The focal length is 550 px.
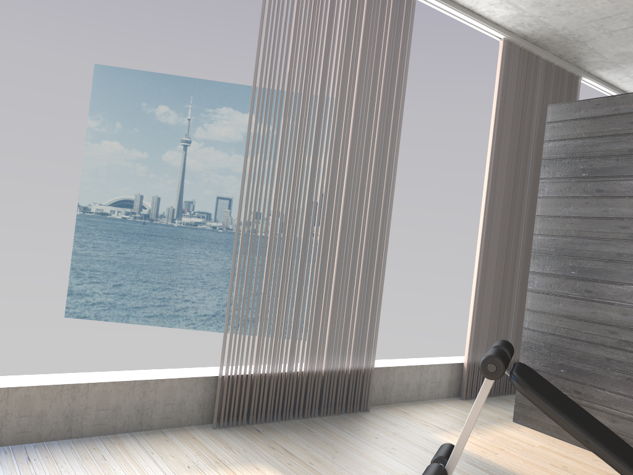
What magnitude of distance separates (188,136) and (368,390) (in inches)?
1198

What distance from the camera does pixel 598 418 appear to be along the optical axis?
3.23 metres

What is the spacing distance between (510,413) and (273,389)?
183cm

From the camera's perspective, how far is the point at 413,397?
3.88 m

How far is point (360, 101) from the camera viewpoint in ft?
11.0

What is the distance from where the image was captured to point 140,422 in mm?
2748

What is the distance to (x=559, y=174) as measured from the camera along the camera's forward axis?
3581mm

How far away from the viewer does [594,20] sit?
3.74 metres

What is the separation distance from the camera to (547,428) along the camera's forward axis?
348cm

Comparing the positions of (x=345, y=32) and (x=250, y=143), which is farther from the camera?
(x=250, y=143)

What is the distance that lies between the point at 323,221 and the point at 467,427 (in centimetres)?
157

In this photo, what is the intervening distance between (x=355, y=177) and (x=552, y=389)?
1788 millimetres

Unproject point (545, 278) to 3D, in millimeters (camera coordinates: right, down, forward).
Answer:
(1498, 265, 3587)

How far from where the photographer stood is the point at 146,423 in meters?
2.77

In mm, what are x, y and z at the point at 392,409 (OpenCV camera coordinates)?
(507, 1142, 3637)

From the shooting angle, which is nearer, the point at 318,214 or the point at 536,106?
the point at 318,214

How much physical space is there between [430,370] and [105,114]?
31.6 m

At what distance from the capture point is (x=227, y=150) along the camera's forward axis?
32368mm

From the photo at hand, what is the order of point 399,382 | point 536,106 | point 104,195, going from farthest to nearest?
point 104,195 → point 536,106 → point 399,382

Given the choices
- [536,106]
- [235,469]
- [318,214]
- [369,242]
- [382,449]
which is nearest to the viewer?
[235,469]

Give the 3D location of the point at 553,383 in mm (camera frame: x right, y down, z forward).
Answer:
(1502, 926, 3473)

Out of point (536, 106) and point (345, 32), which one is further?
point (536, 106)

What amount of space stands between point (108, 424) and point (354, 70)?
2371 mm
